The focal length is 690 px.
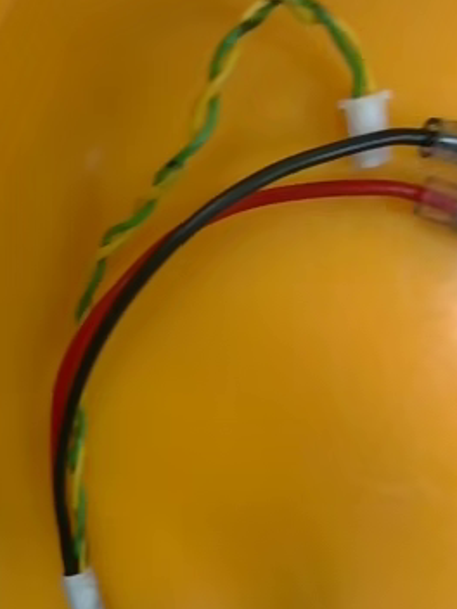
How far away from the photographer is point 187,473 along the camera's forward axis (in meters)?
0.095

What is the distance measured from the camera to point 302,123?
0.090 metres

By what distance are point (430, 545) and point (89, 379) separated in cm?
5.6

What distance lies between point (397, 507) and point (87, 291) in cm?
5.5

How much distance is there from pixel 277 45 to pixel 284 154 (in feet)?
0.041

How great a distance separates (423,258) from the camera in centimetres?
9.5

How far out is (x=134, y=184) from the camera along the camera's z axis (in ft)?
0.288

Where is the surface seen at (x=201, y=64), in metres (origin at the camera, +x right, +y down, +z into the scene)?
(-0.004, -0.029, 0.087)

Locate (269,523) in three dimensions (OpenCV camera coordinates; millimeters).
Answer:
(6, 32, 98)

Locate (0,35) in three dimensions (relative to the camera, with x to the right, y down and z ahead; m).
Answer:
(-0.027, -0.032, 0.083)

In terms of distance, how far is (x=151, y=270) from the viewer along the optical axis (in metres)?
0.084

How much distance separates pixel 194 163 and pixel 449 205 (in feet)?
0.105

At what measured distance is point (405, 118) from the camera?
0.092 metres

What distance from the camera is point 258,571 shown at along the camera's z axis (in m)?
0.099

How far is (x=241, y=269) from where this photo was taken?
91mm

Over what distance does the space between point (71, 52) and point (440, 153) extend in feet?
0.150

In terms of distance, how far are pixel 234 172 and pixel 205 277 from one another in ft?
0.045

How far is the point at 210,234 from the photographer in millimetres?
90
